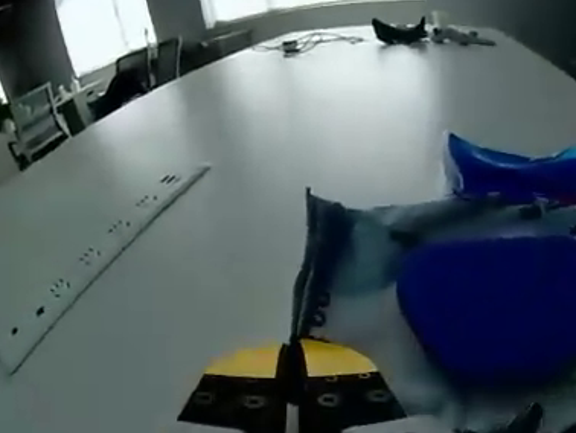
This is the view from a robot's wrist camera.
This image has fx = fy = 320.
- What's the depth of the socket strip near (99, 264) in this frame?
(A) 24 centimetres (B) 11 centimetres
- A
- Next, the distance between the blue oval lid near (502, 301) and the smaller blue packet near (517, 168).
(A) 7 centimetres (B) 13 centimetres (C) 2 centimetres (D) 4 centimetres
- B
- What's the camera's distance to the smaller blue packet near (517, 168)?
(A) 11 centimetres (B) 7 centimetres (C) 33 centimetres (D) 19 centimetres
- D
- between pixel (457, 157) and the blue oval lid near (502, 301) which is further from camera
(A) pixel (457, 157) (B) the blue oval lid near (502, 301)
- A
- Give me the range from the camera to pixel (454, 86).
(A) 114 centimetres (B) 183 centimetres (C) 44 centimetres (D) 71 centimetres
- C
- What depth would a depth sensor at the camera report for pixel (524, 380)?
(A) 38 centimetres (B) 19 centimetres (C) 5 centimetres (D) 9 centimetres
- D
